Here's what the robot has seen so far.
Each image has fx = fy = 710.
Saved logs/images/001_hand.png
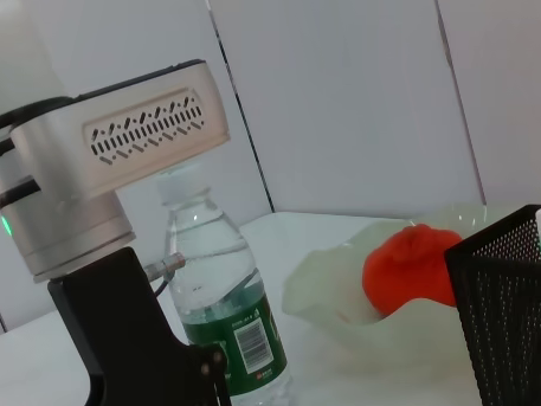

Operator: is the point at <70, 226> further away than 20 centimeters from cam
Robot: Yes
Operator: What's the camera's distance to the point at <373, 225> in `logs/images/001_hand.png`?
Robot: ~62.6 centimeters
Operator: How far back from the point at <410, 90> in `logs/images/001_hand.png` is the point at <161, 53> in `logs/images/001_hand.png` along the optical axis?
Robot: ~21.6 centimeters
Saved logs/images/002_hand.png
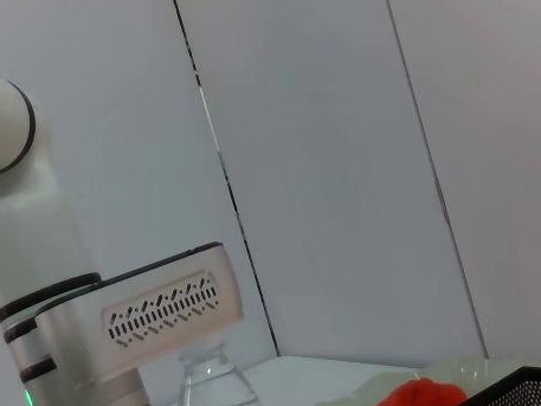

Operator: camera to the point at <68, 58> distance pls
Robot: ~97.9 centimeters
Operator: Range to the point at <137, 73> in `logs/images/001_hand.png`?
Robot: ~96.6 centimeters
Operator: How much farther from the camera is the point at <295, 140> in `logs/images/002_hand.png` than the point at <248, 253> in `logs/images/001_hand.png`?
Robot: 46.5 centimeters
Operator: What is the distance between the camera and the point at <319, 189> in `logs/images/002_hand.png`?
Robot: ~92.2 centimeters
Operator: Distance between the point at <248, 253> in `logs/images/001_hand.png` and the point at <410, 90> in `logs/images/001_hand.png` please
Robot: ~36.8 centimeters
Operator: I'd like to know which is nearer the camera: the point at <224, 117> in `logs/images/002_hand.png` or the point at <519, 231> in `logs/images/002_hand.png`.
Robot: The point at <519, 231> in `logs/images/002_hand.png`
